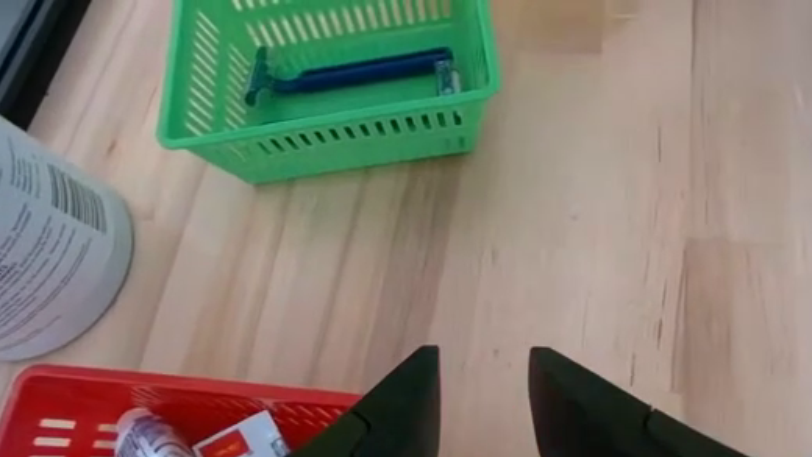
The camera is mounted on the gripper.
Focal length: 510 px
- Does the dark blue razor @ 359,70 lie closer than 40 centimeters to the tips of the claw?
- Yes
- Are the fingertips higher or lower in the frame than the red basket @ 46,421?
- Higher
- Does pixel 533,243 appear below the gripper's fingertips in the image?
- No
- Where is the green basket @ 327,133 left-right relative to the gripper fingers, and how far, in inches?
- Left: 2.4 inches
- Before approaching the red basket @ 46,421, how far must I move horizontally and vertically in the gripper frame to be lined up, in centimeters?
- Left: 16.5 centimeters, down: 6.1 centimeters
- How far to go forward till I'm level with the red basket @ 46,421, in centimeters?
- 6.8 centimeters
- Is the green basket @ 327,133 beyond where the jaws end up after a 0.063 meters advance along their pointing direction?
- Yes
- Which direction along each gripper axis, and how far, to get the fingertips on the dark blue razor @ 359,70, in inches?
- Left: 2.2 inches, up: 2.8 inches, forward: 7.9 inches
